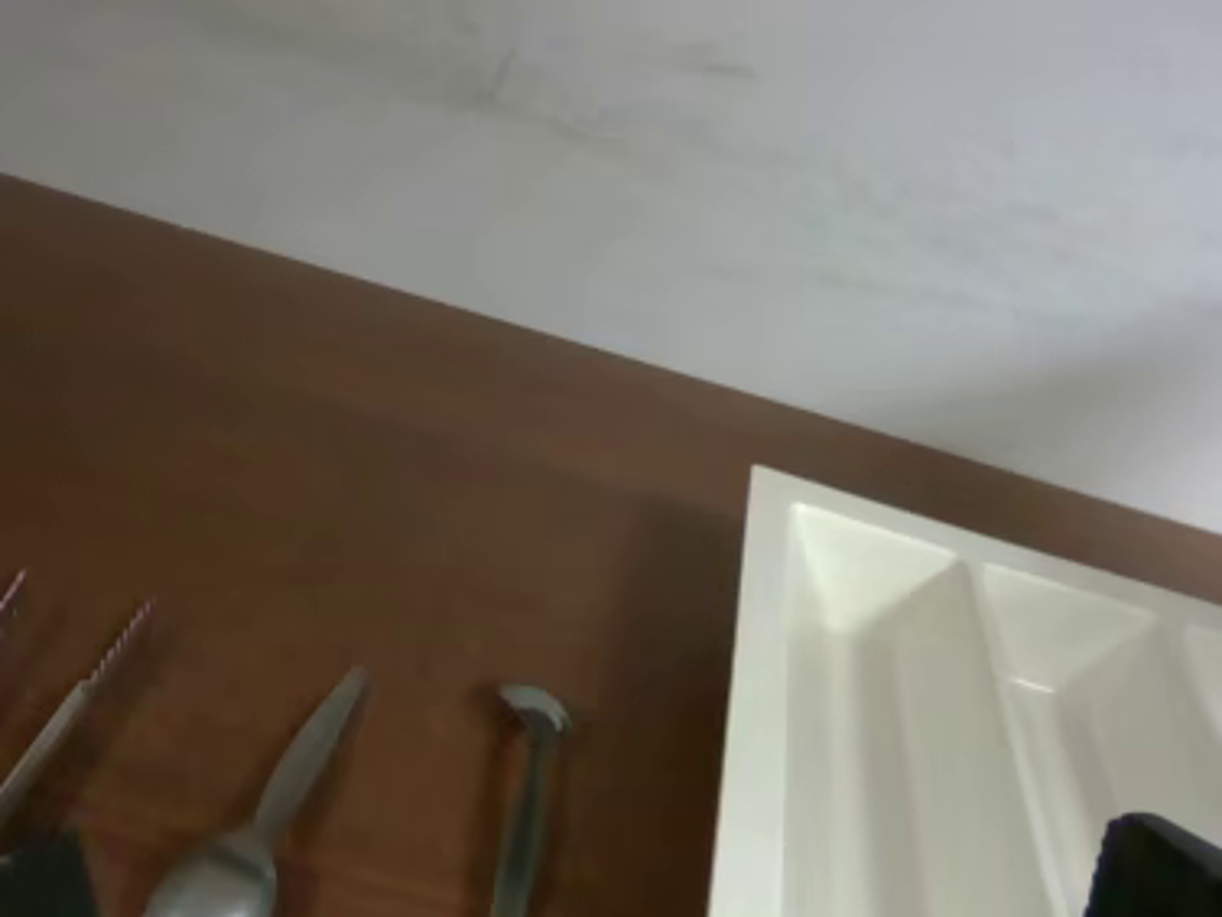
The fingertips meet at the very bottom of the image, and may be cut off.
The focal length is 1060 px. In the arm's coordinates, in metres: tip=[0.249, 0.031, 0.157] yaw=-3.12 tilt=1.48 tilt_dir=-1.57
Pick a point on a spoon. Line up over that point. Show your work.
Spoon: pixel (212, 902)
Spot straight below the gripper: below the picture
Error right in the picture ≈ -0.057 m
Error up in the picture ≈ 0.103 m
Picture right, in the arm's axes = (cos(yaw), sin(yaw)) = (cos(-3.12), sin(-3.12)) = (-1.000, -0.022)
Picture up, in the arm's axes = (-sin(yaw), cos(yaw)) = (0.022, -1.000)
Move = error right × picture right + error up × picture up = -0.057 × (-1.000, -0.022) + 0.103 × (0.022, -1.000) = (0.059, -0.102) m
Target = tip + move = (0.249, 0.031) + (0.059, -0.102) = (0.308, -0.071) m
Length of the move = √(0.059² + (-0.102)²) = 0.118 m
Lined up before the move (within 0.02 m)? 0.118 ≥ 0.02, so no
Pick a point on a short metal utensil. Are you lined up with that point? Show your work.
Short metal utensil: pixel (544, 717)
Spot straight below the gripper: below the picture
Error right in the picture ≈ 0.022 m
Error up in the picture ≈ 0.200 m
Picture right, in the arm's axes = (cos(yaw), sin(yaw)) = (cos(-3.12), sin(-3.12)) = (-1.000, -0.022)
Picture up, in the arm's axes = (-sin(yaw), cos(yaw)) = (0.022, -1.000)
Move = error right × picture right + error up × picture up = 0.022 × (-1.000, -0.022) + 0.200 × (0.022, -1.000) = (-0.018, -0.200) m
Target = tip + move = (0.249, 0.031) + (-0.018, -0.200) = (0.231, -0.169) m
Length of the move = √((-0.018)² + (-0.200)²) = 0.201 m
Lined up (within 0.02 m)? 0.201 ≥ 0.02, so no
